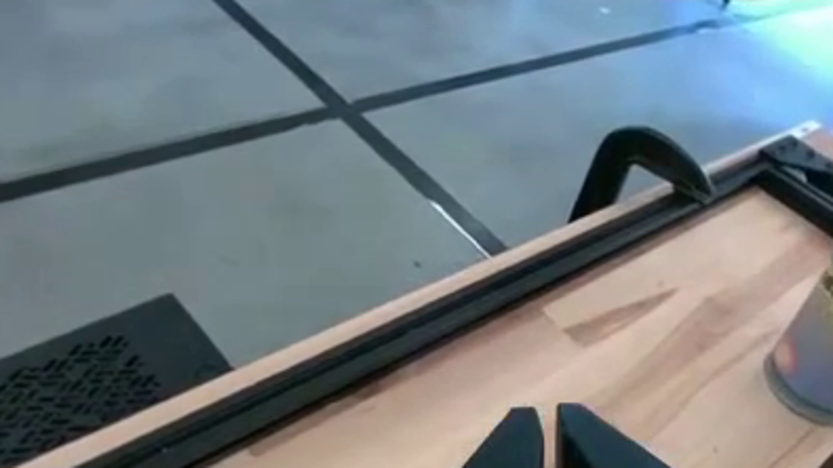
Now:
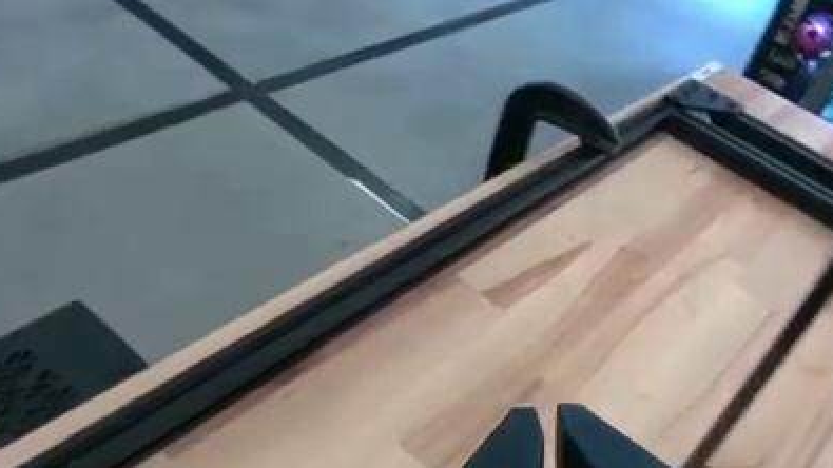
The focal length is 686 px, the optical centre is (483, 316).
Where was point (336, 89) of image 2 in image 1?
[427, 115]
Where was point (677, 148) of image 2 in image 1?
[770, 204]
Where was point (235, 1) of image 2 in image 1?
[339, 22]
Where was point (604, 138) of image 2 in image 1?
[697, 187]
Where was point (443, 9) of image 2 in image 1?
[537, 45]
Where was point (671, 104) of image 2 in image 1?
[767, 159]
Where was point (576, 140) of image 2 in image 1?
[669, 186]
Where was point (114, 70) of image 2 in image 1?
[221, 79]
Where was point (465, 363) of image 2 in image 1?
[542, 398]
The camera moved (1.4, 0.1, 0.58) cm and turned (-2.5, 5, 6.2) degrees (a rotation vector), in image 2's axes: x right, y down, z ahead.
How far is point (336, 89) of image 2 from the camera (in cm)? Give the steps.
Same point in image 1: (427, 115)
Lens distortion: small
Without the rotation = (427, 115) rotated by (2.5, -5, -6.2) degrees = (341, 90)
Disparity in x = 341 - 336 = 5 px, too small to triangulate
Estimated depth ~ 218.7 cm
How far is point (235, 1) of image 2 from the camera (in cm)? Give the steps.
Same point in image 1: (339, 22)
Lens distortion: small
Without the rotation = (339, 22) rotated by (2.5, -5, -6.2) degrees = (237, 0)
Disparity in x = 237 - 235 = 2 px, too small to triangulate
Estimated depth ~ 247.1 cm
